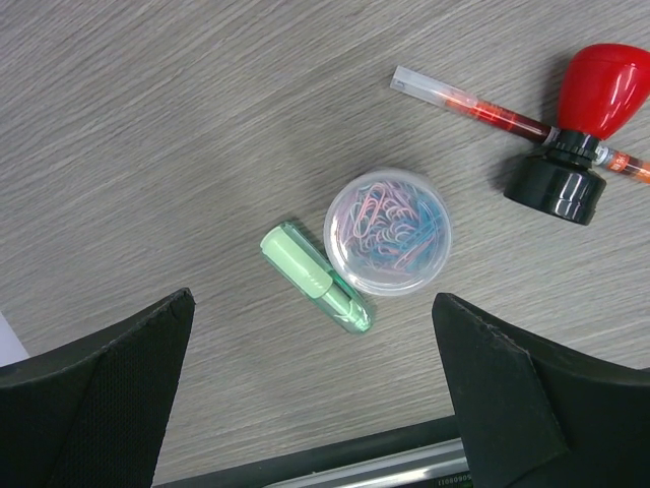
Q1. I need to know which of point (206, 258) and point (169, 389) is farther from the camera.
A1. point (206, 258)

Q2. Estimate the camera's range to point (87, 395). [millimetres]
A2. roughly 80 millimeters

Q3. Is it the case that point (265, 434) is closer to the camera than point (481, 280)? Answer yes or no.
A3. no

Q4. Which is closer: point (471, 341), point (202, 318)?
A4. point (471, 341)

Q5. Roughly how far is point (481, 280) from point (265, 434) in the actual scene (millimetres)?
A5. roughly 194 millimeters

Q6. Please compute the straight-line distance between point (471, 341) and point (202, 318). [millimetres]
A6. roughly 212 millimeters

